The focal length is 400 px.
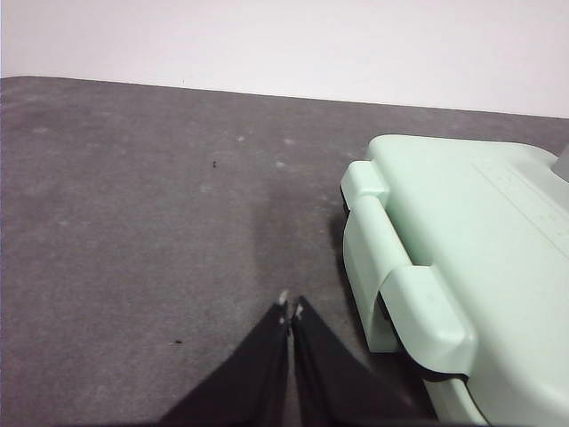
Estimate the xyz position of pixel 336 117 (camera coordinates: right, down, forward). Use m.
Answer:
(0.069, -0.147, 0.620)

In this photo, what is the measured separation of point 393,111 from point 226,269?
479 mm

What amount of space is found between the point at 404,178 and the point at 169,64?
513mm

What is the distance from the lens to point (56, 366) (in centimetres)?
22.4

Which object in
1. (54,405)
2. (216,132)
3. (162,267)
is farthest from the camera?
(216,132)

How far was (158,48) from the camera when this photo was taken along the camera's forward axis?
0.637 m

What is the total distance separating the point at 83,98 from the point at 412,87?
0.527 meters

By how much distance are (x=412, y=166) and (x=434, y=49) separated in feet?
1.576

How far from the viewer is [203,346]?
9.67 inches

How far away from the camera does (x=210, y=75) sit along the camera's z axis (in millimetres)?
668

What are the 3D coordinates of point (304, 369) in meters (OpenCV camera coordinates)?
(0.003, 0.036, 0.094)

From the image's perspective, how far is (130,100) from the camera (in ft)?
1.935

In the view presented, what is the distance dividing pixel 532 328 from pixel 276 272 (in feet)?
0.593

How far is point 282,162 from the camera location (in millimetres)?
470

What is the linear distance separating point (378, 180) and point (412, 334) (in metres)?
0.130

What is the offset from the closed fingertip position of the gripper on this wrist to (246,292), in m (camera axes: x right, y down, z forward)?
(-0.032, 0.029, 0.155)

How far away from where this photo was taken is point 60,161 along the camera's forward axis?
41.4 centimetres

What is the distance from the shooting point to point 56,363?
22.6 centimetres

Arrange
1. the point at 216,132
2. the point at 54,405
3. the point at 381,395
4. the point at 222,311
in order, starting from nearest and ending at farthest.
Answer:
1. the point at 381,395
2. the point at 54,405
3. the point at 222,311
4. the point at 216,132

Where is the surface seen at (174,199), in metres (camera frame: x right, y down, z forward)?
(-0.109, -0.013, 0.377)

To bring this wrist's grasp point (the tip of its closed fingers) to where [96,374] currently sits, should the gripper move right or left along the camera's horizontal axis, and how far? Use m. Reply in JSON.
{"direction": "left", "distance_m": 0.107}

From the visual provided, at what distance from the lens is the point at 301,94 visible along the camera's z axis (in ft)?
2.291

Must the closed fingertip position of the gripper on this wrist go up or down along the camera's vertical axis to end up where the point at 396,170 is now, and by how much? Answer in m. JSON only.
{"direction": "up", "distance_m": 0.058}

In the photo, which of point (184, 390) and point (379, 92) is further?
point (379, 92)

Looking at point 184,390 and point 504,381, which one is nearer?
point 504,381

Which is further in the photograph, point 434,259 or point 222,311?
point 222,311

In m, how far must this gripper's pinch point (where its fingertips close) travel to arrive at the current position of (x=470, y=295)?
0.096
